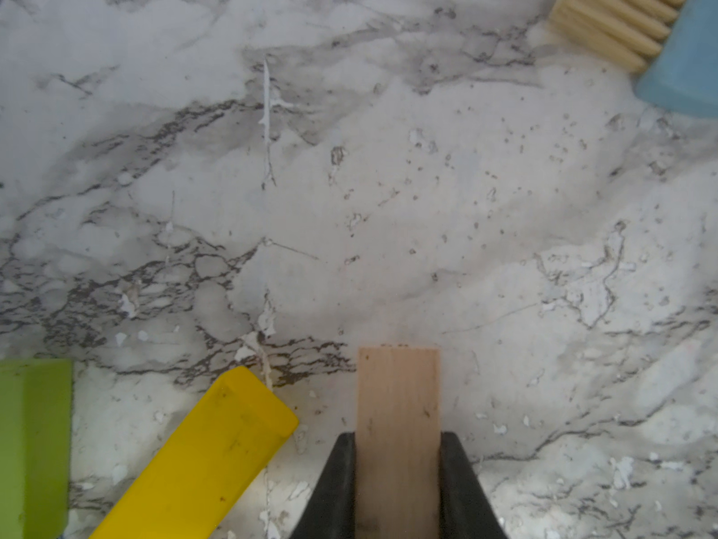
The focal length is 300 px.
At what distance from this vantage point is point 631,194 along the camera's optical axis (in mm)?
103

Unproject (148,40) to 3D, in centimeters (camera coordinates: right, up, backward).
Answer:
(-8.4, 8.7, -13.4)

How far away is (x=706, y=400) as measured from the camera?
0.10 m

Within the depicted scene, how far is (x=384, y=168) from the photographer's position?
0.12 metres

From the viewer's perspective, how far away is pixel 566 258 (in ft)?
0.35

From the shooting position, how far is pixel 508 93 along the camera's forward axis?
0.11 m

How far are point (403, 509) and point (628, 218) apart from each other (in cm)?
12.0

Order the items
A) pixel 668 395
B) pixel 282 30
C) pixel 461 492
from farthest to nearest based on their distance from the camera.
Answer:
pixel 282 30, pixel 668 395, pixel 461 492

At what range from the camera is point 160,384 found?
0.12m

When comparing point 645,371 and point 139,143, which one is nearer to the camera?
point 645,371

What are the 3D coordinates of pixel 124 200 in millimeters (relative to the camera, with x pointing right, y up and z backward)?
(-92, 26, -131)

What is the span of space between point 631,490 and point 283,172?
0.17 metres

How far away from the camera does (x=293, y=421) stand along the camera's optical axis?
109 millimetres

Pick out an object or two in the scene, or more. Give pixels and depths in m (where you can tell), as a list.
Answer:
- lime-green block (7,443)
- yellow block (207,457): 0.102 m
- tan wood block (398,396): 0.081 m

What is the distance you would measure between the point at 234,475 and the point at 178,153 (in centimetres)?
11.3

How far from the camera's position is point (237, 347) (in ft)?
0.40

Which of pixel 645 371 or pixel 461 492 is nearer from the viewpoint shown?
pixel 461 492

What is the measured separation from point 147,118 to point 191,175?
0.03 metres
